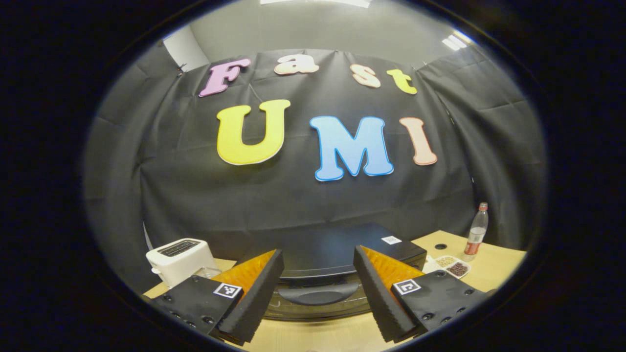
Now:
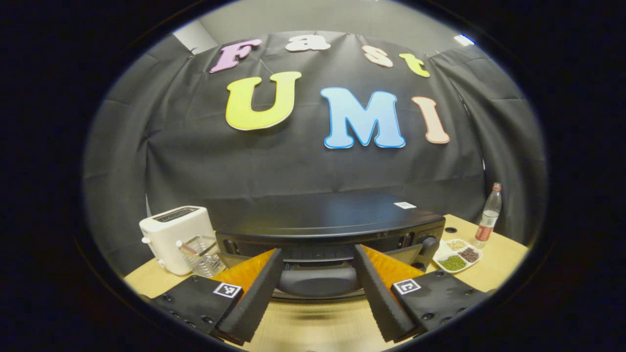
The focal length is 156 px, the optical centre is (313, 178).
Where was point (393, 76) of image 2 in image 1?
[381, 97]
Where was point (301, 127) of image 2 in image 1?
[292, 160]
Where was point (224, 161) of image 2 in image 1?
[219, 194]
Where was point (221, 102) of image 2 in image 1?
[212, 132]
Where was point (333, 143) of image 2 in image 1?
[323, 175]
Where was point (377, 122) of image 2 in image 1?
[366, 151]
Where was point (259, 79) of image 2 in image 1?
[248, 108]
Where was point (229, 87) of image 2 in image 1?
[218, 115]
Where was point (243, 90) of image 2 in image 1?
[233, 120]
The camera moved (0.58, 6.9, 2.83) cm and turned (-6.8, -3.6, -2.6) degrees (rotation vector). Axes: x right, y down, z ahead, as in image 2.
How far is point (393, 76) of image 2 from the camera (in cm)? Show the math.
Same point in image 1: (381, 97)
Lens distortion: too large to triangulate
Estimated depth ≈ 60.6 cm
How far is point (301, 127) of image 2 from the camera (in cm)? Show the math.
Same point in image 1: (292, 160)
Lens distortion: too large to triangulate
Estimated depth ≈ 58.3 cm
